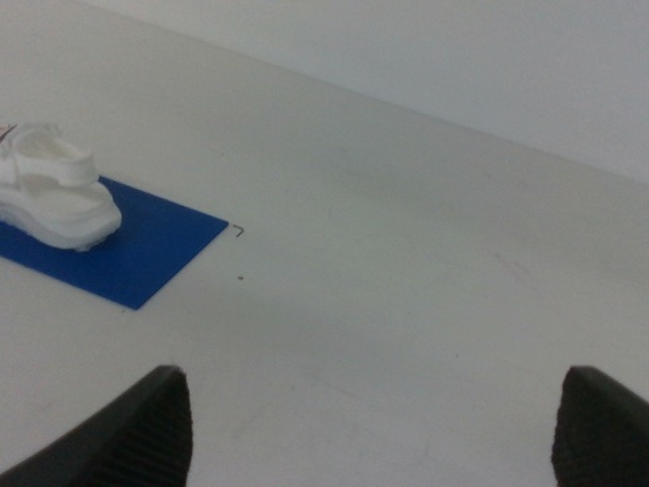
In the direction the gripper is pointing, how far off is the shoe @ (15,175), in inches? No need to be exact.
About 9 inches along the axis.

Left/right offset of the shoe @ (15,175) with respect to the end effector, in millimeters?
Close to 190 millimeters left.

